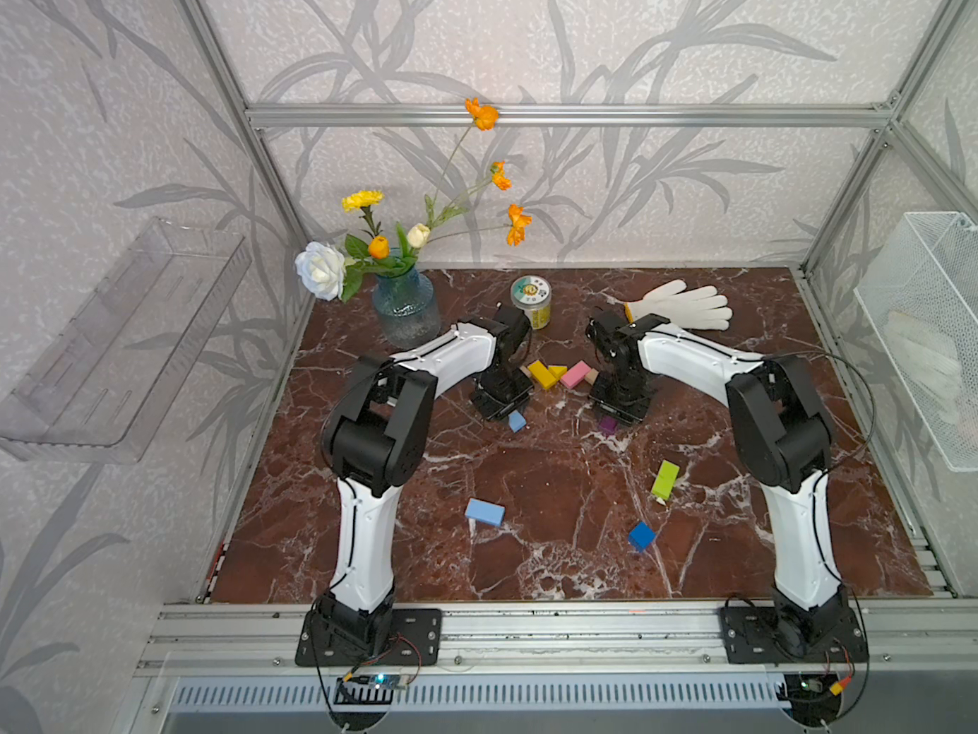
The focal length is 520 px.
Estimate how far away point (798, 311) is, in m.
1.16
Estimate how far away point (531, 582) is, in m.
0.80
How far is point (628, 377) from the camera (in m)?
0.82
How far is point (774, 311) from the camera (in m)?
1.16
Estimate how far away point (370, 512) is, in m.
0.58
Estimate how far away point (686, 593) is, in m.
0.79
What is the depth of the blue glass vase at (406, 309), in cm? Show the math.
Actual span: about 11.2 cm
Opposite edges: (378, 316), (435, 302)
Span in pixels = sqrt((435 - 378)^2 + (316 - 302)^2) = 59 px
Depth = focal length * actual span / span in pixels = 520 * 11.2 / 59 = 98.7 cm
